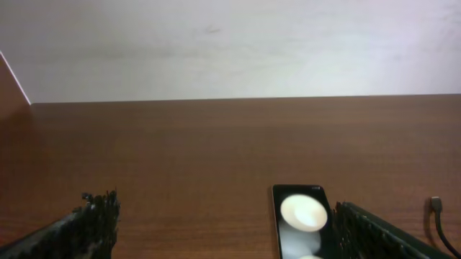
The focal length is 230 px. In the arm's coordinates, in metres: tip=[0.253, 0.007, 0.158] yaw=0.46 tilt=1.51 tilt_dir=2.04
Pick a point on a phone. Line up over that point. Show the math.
Phone: at (307, 240)
Spot straight below the gripper: below the picture
Offset right in the picture ≈ 0.081 m
Offset up in the picture ≈ 0.102 m
Picture right, in the arm's axes = (cos(yaw), sin(yaw)) = (cos(0.46), sin(0.46)) = (0.896, 0.444)
Picture up, in the arm's axes = (-sin(yaw), cos(yaw)) = (-0.444, 0.896)
Move = offset right * picture right + offset up * picture up = 0.081 * (0.896, 0.444) + 0.102 * (-0.444, 0.896) = (0.027, 0.127) m
Target = tip + move = (0.253, 0.007) + (0.027, 0.127) = (0.280, 0.134) m
Distance to move = sqrt(0.027^2 + 0.127^2) = 0.130 m
Lined up before the move (within 0.02 m)? 0.130 >= 0.02, so no
